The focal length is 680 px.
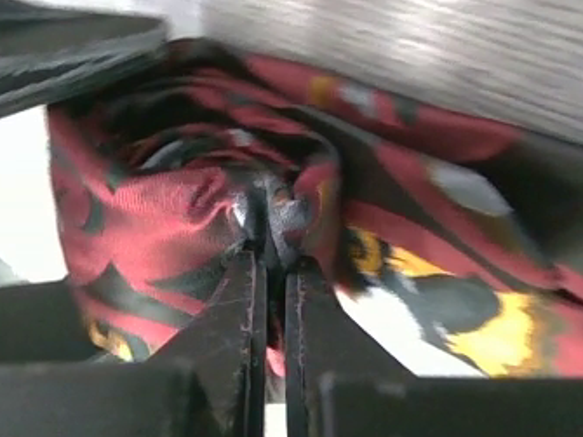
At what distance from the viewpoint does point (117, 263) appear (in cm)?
14.5

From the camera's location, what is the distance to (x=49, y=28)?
14.6 centimetres

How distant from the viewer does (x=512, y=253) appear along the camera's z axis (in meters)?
0.125

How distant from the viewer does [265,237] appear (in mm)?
132

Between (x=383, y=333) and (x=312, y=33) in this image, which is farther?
(x=383, y=333)

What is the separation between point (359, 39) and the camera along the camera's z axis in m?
0.133

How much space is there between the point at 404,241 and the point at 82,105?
0.080 m

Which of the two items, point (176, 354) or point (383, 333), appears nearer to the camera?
point (176, 354)

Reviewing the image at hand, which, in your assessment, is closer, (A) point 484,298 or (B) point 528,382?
(B) point 528,382

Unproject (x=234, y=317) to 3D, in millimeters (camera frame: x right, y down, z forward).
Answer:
(-9, 15, 104)

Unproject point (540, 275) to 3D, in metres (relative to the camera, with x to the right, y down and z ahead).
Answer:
(0.045, 0.010, 0.124)

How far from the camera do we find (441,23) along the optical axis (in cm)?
11.9

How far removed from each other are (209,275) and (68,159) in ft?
0.139

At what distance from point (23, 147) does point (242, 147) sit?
181mm

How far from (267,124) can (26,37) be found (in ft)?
0.177

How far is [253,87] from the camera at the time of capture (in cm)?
15.1

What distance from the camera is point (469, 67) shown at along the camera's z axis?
12.1 centimetres

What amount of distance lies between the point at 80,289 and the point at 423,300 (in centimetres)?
7.8

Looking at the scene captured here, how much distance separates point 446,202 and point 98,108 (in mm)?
82

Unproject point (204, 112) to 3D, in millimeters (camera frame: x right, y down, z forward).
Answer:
(-19, -24, 151)

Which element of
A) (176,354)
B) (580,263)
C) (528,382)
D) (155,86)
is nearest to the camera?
(528,382)

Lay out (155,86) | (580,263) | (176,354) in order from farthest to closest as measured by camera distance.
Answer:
(155,86) > (580,263) > (176,354)

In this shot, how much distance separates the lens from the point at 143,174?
0.137m
